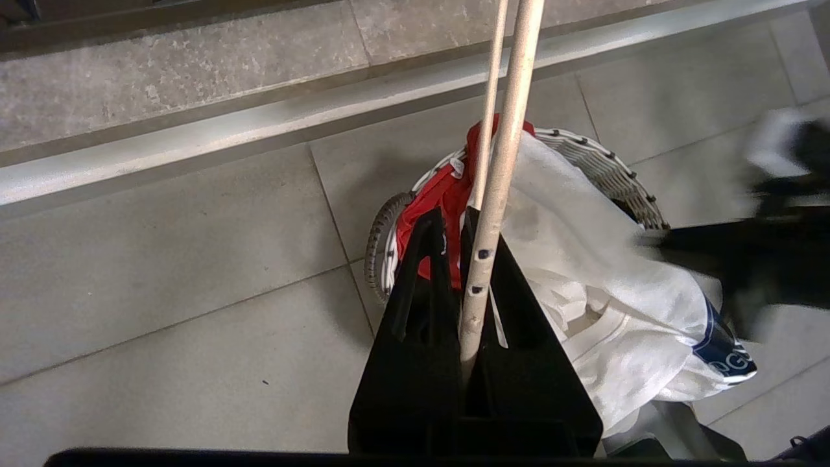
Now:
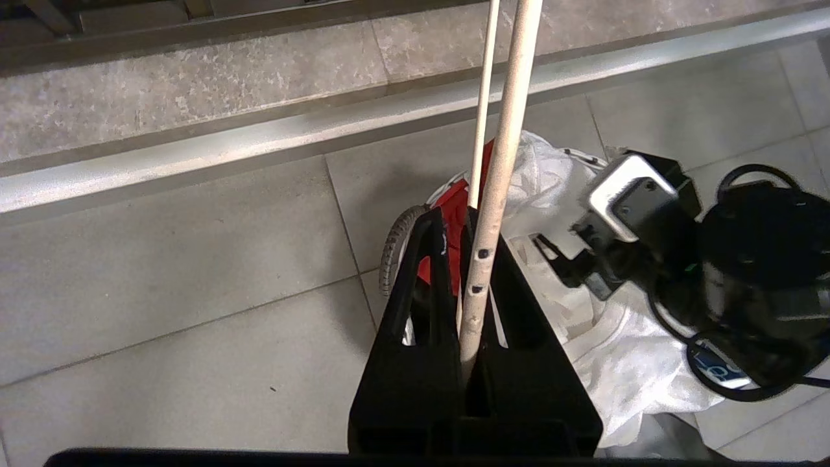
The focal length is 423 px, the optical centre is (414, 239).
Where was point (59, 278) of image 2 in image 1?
[39, 278]
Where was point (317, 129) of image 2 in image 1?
[299, 116]
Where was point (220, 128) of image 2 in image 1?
[195, 118]
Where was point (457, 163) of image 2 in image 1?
[444, 147]
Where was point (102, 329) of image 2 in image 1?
[86, 328]
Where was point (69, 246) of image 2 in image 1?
[47, 244]
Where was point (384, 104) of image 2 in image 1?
[367, 87]
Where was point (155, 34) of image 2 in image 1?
[118, 18]
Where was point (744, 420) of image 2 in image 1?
[736, 395]
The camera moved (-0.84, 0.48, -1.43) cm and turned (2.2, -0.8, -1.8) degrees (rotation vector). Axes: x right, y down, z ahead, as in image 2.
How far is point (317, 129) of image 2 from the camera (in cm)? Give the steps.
Same point in image 1: (299, 116)
Lens distortion: small
With the camera's turn undone = (299, 116) rotated by (-2.2, 0.8, 1.8) degrees = (310, 130)
Shift in x = 310 - 317 = -7 px, too small to triangulate
Depth by eye: about 72.7 cm
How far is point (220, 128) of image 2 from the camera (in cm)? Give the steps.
Same point in image 1: (195, 118)
Lens distortion: small
With the camera's turn undone = (195, 118) rotated by (-2.2, 0.8, 1.8) degrees = (208, 130)
Shift in x = 208 - 220 = -12 px
Pixels from centre = 208 - 414 = -206 px
Depth = (focal length * move right - pixels from centre * move ahead) / shift = (423 * (-0.84) - (-206) * (-1.43)) / (-12) = (-355.32 - 294.58) / (-12) = -649.9 / (-12) = 54.2 cm
